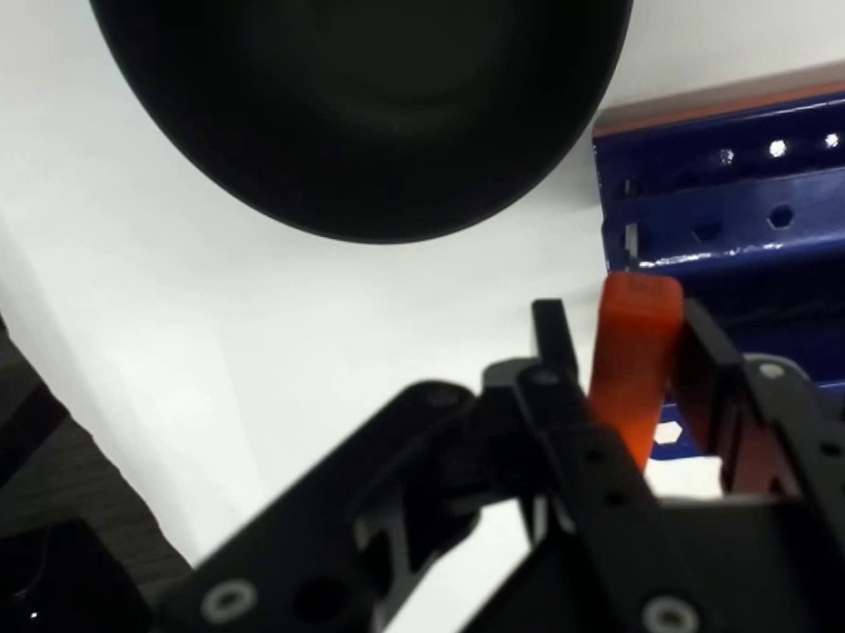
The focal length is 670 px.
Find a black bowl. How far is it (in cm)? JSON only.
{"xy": [376, 114], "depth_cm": 29.7}
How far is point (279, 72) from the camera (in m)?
0.288
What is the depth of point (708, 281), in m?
0.300
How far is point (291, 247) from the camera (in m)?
0.335
